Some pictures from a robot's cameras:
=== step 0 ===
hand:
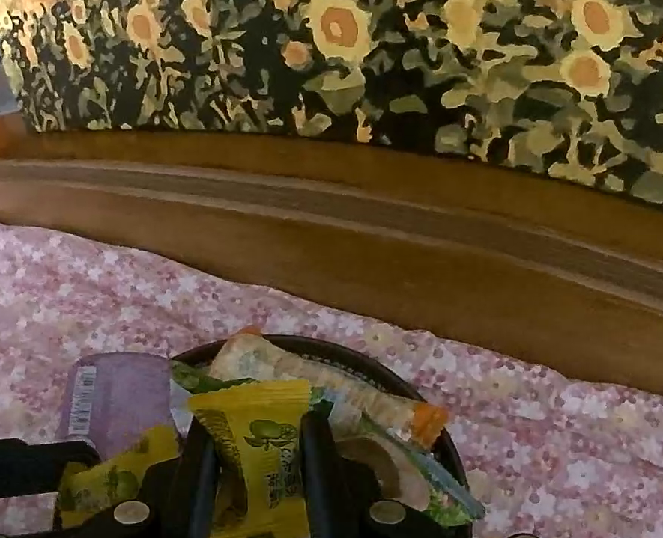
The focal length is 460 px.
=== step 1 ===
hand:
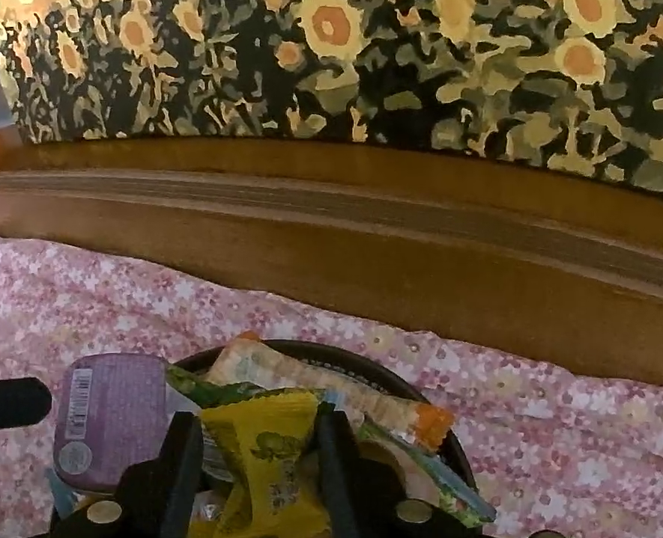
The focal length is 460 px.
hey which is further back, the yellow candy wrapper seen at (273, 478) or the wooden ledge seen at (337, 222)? wooden ledge
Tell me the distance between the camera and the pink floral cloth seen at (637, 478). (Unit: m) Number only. 0.142
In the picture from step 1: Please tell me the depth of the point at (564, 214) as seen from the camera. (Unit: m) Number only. 0.163
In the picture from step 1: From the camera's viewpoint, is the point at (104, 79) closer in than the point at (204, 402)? No
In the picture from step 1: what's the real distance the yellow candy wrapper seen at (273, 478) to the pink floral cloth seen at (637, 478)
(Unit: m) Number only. 0.148
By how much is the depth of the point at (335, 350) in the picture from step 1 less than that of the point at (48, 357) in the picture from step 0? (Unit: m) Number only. 0.033
